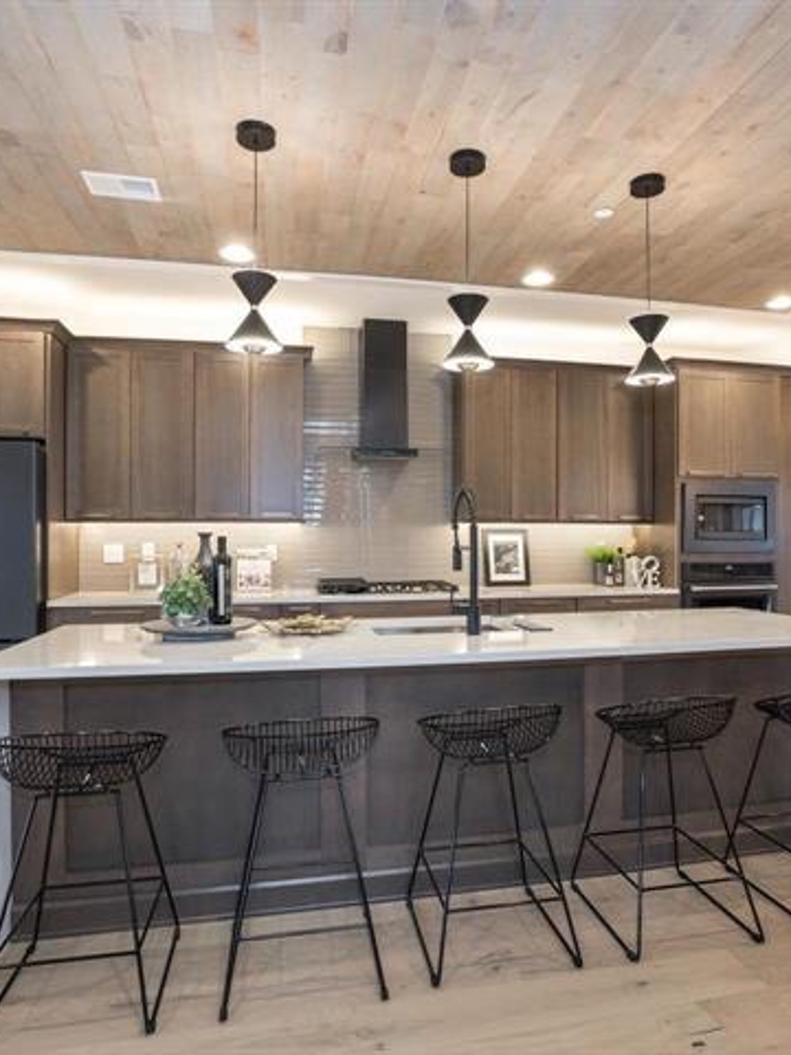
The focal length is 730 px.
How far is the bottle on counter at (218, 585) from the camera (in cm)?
279.7
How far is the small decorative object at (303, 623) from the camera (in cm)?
289.8
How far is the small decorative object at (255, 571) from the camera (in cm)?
491.4
